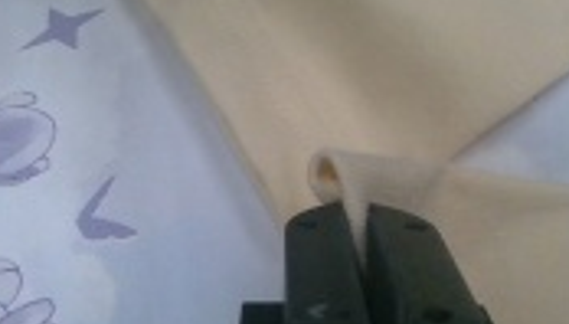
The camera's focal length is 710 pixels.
(1) How far is the yellow cloth located at column 335, row 168 from where the picture was taken (cm)?
Solution: 12.7 cm
(2) Judge whether the point at column 557, row 57 lies more than 30 cm away from the camera. Reply YES or NO.
Solution: NO
(3) Report the depth value at the point at column 299, row 34. Use cm.
Solution: 15.3 cm
(4) Tell me how far it is between the yellow cloth located at column 335, row 168 and the point at column 299, row 34. Use cm.
Solution: 3.9 cm
(5) Depth reading at the point at column 534, row 175 (cm)?
Solution: 12.6 cm
(6) Find the depth of the point at column 420, row 139. Use cm.
Solution: 13.5 cm
